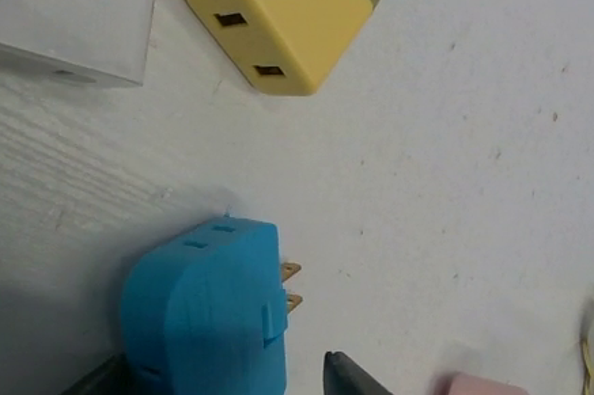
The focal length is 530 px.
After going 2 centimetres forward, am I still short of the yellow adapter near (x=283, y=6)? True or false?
true
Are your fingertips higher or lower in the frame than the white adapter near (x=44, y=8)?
The fingertips are lower in the frame.
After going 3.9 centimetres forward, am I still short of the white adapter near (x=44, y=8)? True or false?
false
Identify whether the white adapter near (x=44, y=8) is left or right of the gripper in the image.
Left, judging by the image.
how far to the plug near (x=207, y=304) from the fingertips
About 2.4 centimetres.
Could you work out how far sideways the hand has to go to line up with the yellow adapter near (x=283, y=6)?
Just about 1.4 centimetres right.
